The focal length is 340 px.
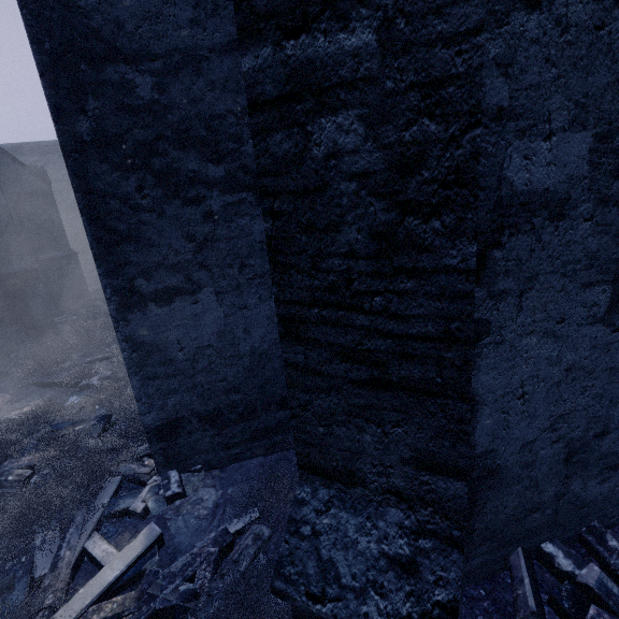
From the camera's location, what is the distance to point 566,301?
2451 millimetres

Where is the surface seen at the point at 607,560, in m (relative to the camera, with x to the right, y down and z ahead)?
(2.65, 2.23, 3.04)

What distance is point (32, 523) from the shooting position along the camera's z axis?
12.4 ft

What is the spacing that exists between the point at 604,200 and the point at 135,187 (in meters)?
4.08

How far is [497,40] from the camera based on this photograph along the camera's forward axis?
182cm

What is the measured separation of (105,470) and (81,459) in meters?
0.41

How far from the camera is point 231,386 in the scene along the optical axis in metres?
4.49

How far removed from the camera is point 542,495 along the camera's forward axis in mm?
2995

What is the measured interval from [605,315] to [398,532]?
2.51 meters

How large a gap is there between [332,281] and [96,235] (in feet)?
11.7

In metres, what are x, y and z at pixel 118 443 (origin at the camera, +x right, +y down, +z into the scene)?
(-2.78, 1.95, 5.03)

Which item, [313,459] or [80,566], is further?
[80,566]

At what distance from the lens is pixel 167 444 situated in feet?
14.7

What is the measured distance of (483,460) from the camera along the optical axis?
106 inches

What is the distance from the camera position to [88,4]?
10.4 ft

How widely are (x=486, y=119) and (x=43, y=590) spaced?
5247 mm

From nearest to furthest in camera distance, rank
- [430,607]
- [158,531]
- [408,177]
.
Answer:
1. [408,177]
2. [430,607]
3. [158,531]

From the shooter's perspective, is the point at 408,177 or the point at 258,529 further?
the point at 258,529

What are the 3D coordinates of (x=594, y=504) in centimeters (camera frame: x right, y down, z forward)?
(270, 185, 324)

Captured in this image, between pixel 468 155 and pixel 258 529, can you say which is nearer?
pixel 468 155

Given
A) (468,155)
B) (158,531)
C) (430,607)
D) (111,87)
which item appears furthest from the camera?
(158,531)

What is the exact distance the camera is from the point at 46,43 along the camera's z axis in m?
3.18

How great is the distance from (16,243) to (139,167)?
891 centimetres
